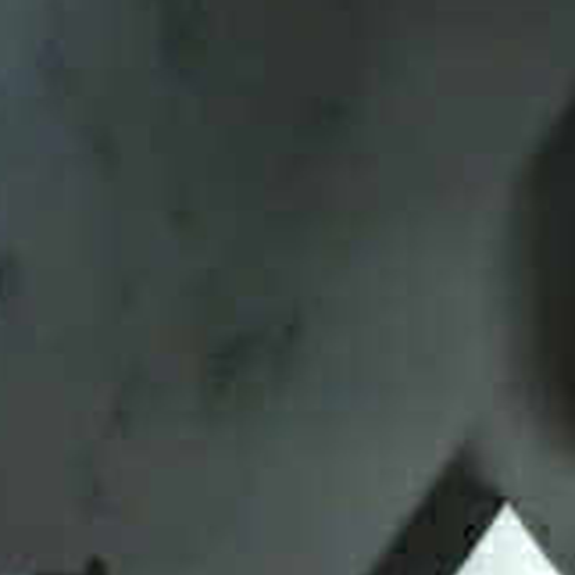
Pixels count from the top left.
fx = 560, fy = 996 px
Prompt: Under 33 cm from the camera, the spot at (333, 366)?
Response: Yep

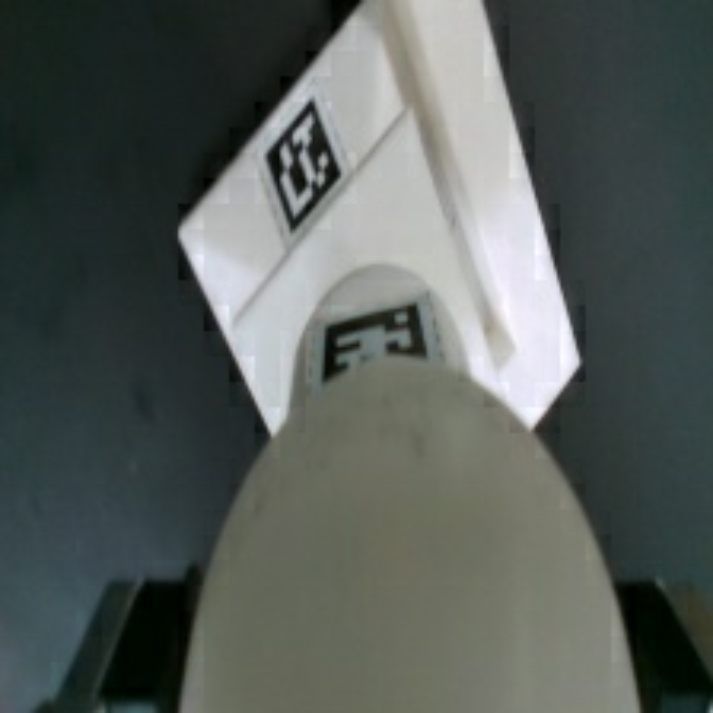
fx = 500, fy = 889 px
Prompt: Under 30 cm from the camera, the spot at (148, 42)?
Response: Yep

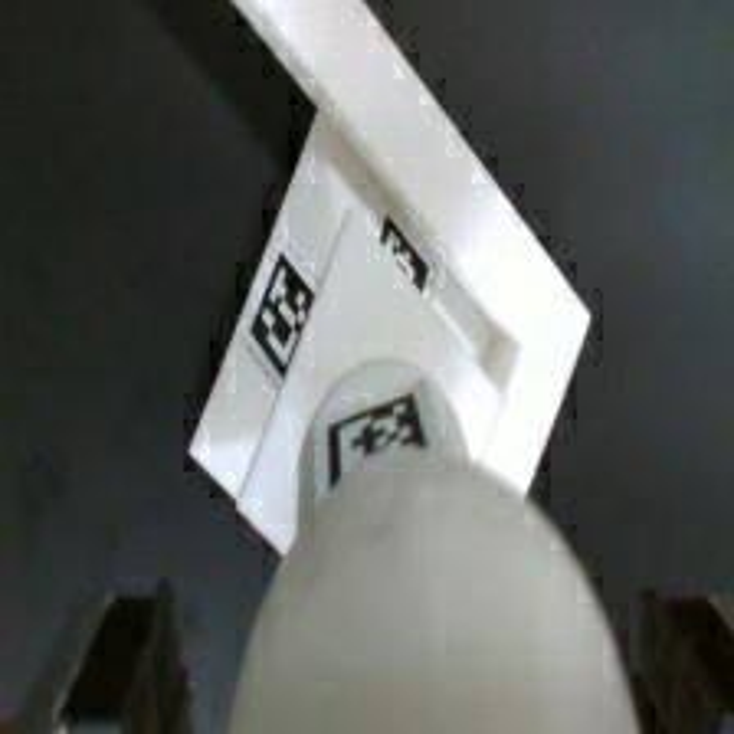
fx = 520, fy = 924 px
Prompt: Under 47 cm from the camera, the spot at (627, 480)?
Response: Yep

